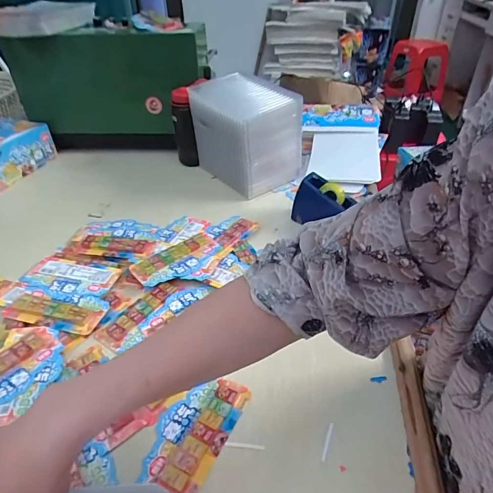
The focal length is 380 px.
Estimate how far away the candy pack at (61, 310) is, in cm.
56.0
